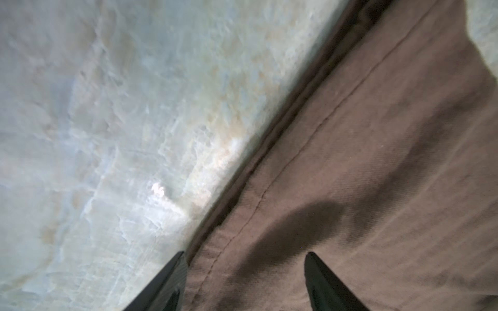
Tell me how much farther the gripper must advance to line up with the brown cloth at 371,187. In the gripper's forward direction, the gap from the tips to the brown cloth at 371,187 measures 3 cm.
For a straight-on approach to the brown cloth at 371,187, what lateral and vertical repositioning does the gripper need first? For a straight-on approach to the brown cloth at 371,187, shift the end effector 8 cm right and 2 cm up.
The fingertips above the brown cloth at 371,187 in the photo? No.
